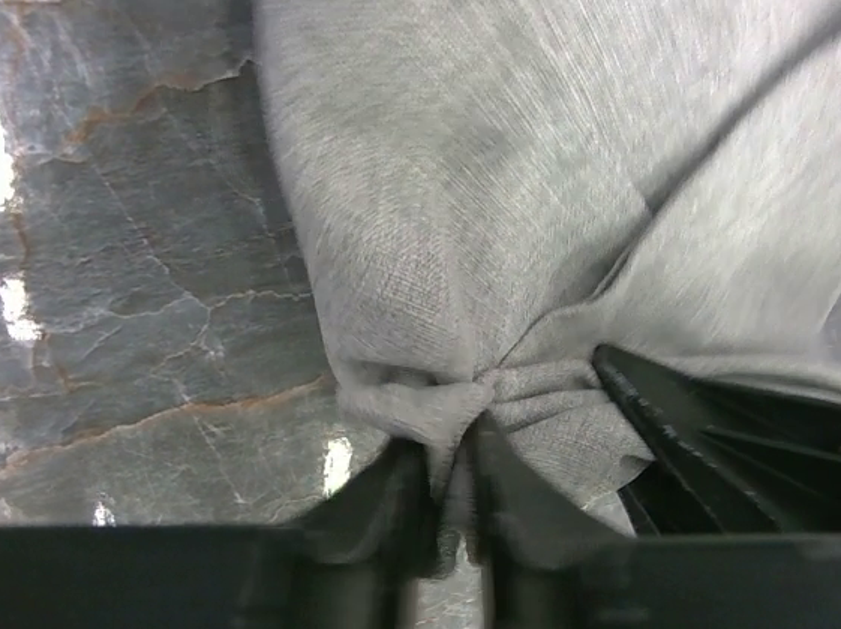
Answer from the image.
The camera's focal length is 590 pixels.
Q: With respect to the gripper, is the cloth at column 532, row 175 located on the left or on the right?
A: Right, judging by the image.
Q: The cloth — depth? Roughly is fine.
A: It's about 6 in away.
